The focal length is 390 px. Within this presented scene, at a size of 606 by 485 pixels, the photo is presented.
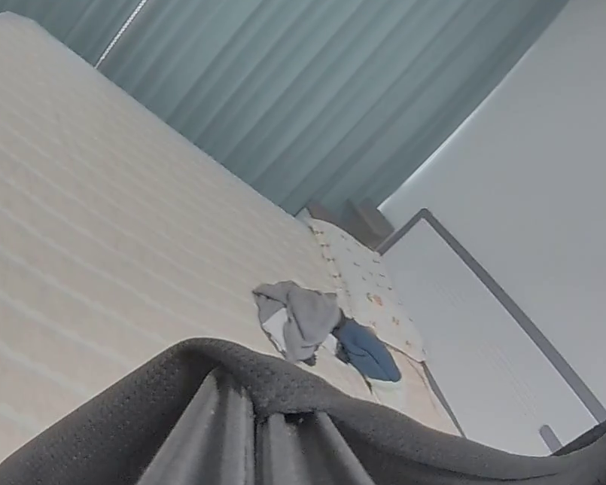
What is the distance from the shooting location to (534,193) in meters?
1.594

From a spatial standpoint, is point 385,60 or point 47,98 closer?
point 47,98

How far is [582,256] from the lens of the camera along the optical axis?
131.7 centimetres

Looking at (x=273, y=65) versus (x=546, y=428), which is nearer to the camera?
(x=546, y=428)

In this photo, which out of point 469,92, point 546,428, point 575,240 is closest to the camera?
point 546,428

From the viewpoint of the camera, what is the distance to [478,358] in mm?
1429

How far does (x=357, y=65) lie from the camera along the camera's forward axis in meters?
1.809

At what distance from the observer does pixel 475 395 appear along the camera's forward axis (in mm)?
1366

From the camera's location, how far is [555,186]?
1.532 metres

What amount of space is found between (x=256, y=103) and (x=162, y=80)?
1.540 ft

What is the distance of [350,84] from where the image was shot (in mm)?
1857

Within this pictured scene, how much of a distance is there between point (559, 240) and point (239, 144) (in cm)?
150.4

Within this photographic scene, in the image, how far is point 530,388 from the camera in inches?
48.61

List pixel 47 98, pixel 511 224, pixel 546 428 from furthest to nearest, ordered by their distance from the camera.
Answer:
1. pixel 511 224
2. pixel 546 428
3. pixel 47 98

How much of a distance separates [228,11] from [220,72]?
287mm

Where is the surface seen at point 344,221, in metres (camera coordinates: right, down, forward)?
(0.244, -0.123, 2.309)

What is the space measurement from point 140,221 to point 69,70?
708mm

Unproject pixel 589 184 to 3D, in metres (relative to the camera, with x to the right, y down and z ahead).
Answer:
(1.170, -0.187, 1.407)

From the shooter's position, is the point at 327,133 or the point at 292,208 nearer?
the point at 327,133

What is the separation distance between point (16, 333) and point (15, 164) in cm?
37.0

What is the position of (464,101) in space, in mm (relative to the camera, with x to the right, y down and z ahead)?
(936, -769, 2063)

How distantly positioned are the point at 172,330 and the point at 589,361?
1.270 meters

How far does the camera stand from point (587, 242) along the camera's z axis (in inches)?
52.09
